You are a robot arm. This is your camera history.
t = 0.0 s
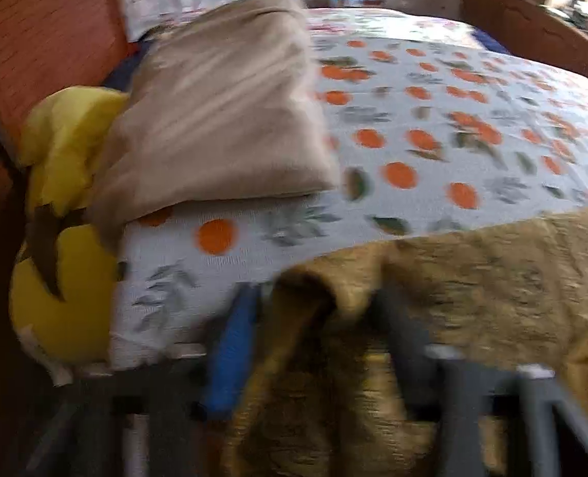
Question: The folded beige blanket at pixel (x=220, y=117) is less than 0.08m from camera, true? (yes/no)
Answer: no

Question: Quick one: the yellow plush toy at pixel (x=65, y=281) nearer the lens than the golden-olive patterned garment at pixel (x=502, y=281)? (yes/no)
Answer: no

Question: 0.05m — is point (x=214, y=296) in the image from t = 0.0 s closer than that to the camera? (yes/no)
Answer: no

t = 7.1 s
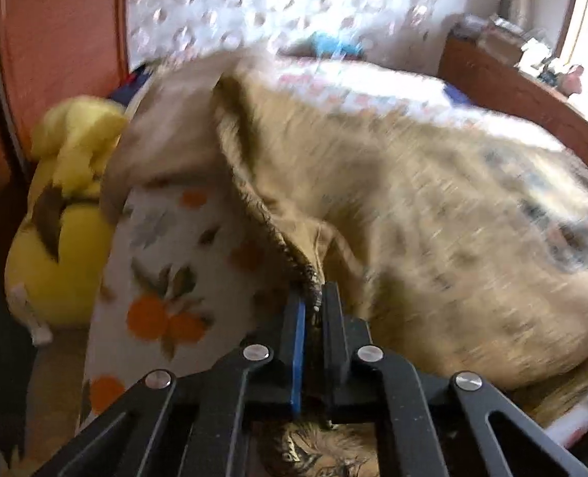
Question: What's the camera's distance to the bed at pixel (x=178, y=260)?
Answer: approx. 0.173m

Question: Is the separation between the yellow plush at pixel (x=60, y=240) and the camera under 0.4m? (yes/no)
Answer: yes

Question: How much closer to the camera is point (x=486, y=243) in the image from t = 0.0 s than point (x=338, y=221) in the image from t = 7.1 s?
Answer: 0.082m

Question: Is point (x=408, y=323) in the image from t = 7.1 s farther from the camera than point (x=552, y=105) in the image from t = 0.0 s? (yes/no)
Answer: no

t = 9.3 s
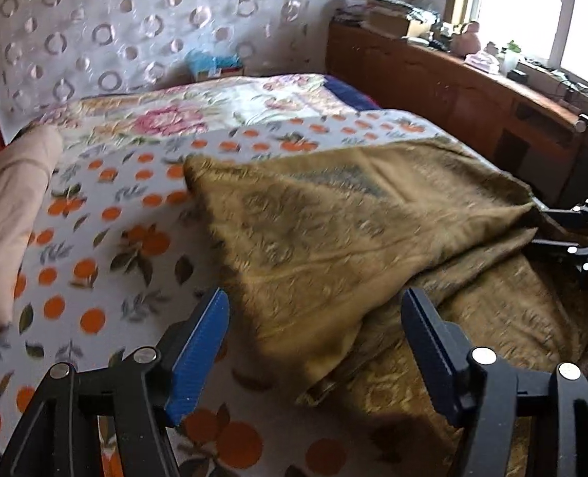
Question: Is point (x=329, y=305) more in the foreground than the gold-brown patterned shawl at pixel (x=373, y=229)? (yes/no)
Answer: yes

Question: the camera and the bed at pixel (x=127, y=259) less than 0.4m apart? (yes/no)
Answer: yes

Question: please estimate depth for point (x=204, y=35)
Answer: approx. 1.593m

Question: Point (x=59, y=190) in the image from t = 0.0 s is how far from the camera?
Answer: approx. 0.244m

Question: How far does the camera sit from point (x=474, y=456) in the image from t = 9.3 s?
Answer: approx. 0.043m

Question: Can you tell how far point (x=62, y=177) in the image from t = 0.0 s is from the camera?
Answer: approx. 0.248m

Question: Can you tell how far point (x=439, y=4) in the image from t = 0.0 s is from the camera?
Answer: approx. 1.502m

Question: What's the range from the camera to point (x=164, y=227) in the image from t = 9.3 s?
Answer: approx. 0.248m

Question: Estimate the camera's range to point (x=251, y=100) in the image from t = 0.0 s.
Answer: approx. 0.155m

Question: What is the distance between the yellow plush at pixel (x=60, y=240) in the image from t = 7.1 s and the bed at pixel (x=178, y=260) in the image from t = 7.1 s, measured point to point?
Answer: approx. 0.208m

